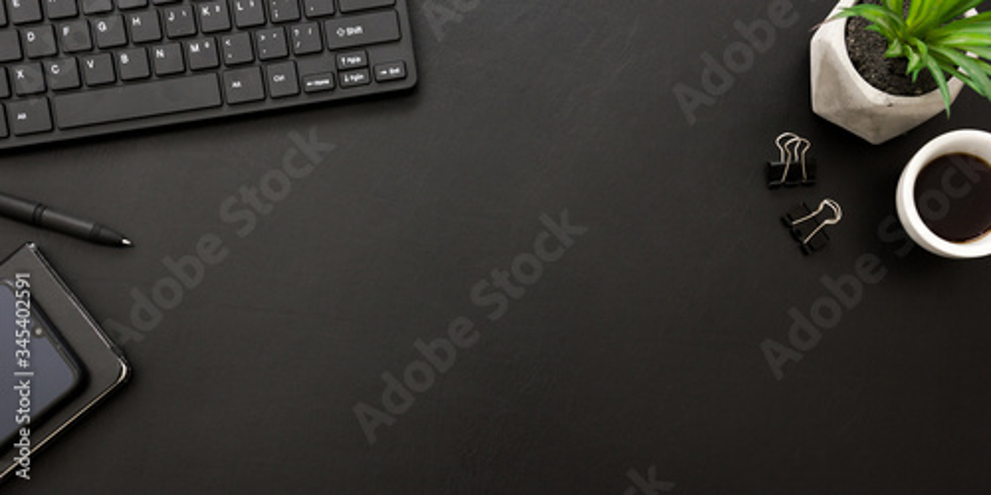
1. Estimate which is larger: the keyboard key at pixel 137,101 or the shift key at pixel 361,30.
keyboard key
